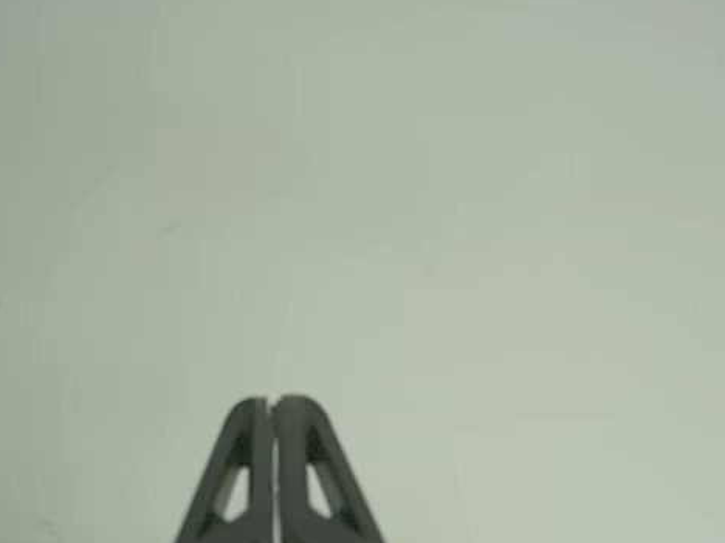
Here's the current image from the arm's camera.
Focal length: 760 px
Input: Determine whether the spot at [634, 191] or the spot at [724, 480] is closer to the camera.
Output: the spot at [634, 191]
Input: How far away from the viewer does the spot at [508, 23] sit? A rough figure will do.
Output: approx. 64 cm
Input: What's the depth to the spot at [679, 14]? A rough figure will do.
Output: approx. 65 cm
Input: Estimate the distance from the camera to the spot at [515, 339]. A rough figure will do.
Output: approx. 74 cm
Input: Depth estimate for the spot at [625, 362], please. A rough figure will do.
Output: approx. 76 cm
